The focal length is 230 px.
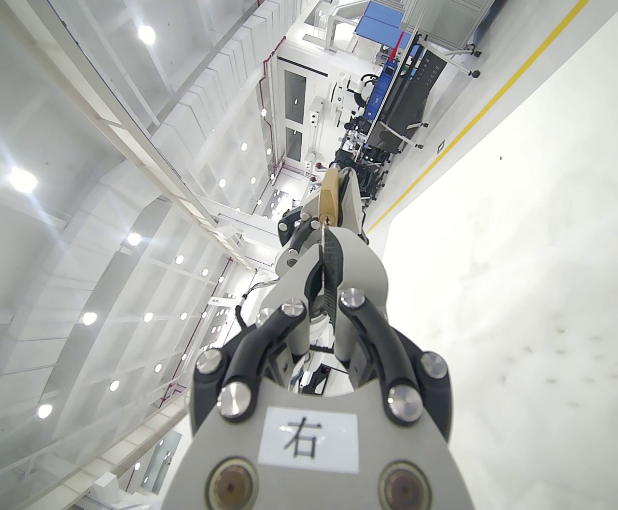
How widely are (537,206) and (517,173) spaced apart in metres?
0.071

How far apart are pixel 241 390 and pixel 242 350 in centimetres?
1.4

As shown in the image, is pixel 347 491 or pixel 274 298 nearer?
pixel 347 491

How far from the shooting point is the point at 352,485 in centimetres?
5.1

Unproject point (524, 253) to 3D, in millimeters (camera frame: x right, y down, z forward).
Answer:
(247, 14, 252)

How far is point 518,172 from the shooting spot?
11.69 inches

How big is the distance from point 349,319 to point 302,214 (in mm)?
175

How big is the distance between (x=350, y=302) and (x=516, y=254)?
279mm

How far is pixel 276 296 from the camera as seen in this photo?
110 millimetres

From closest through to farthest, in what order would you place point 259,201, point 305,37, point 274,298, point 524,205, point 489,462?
1. point 274,298
2. point 489,462
3. point 524,205
4. point 305,37
5. point 259,201

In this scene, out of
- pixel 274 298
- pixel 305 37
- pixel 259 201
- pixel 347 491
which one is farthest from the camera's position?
pixel 259 201

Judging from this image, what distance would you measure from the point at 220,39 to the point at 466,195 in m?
5.931

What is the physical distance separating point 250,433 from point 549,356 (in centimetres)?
27.0

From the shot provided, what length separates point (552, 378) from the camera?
17.9 cm

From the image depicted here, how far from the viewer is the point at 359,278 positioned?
0.376ft

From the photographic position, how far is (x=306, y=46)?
18.273 feet

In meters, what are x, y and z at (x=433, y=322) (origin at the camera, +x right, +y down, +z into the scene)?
(0.206, 0.134, 0.374)

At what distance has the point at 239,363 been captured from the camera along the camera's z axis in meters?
0.079

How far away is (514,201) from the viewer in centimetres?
28.8

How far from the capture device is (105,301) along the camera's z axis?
3.953 m

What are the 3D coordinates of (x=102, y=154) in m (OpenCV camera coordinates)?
(-3.324, -1.392, 3.528)

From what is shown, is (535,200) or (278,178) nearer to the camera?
(535,200)

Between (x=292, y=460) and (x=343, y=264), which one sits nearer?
(x=292, y=460)
